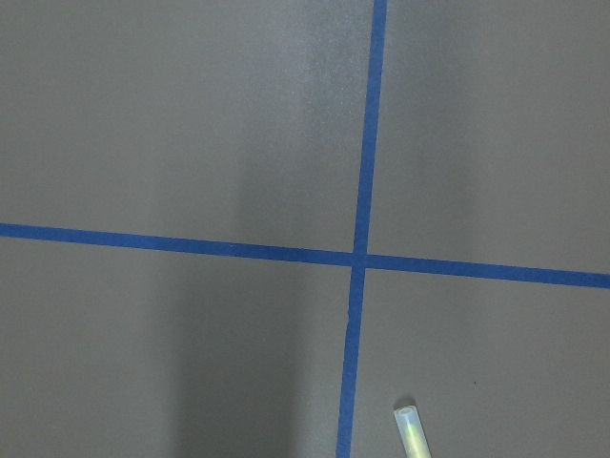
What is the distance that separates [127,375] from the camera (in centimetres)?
32.6

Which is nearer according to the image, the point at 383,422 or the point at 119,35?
the point at 383,422

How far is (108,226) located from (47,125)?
94 mm

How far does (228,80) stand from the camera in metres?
0.337

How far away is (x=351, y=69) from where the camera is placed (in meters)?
0.333

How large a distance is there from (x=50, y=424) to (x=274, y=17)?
35.0cm

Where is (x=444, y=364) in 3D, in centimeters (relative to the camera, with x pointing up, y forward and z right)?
(-9.8, 31.5, 10.0)

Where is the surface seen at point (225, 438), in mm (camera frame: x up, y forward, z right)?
(-153, 319, -58)

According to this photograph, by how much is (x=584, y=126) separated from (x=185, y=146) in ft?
0.973

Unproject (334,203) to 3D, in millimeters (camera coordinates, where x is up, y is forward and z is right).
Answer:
(18, 327, 21)

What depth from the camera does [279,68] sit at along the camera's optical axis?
336mm

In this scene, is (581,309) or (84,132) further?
(84,132)

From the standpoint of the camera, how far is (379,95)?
1.084 ft

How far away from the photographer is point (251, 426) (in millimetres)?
319

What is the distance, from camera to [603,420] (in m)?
0.306

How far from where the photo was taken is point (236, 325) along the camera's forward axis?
1.064ft

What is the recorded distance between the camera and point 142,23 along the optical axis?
343mm

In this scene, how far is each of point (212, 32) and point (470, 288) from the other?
0.898 ft

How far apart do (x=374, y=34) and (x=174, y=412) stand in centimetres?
31.9

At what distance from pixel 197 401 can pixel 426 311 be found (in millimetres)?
179

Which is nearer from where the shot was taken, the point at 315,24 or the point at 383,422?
the point at 383,422
